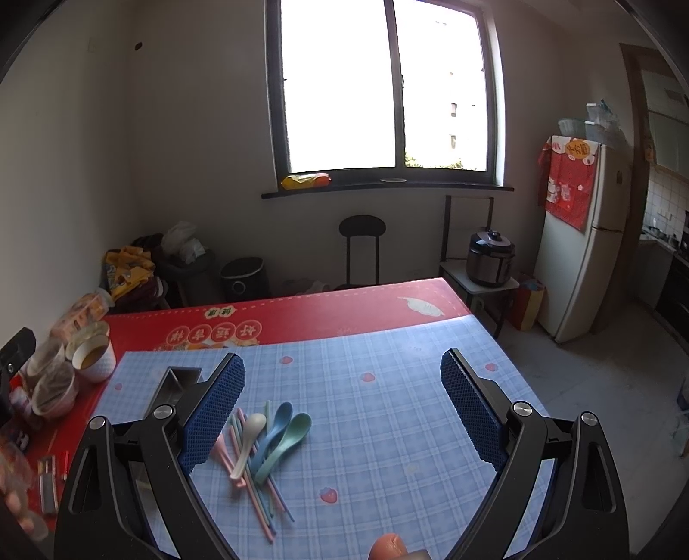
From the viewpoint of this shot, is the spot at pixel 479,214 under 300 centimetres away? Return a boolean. True
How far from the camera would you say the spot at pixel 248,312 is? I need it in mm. 721 millimetres
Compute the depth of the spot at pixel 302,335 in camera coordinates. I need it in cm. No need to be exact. 63 centimetres
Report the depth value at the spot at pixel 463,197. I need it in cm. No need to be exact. 142 centimetres
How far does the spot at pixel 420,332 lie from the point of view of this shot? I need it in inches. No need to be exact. 24 inches
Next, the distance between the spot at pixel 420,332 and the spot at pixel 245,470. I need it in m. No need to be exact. 0.48 metres
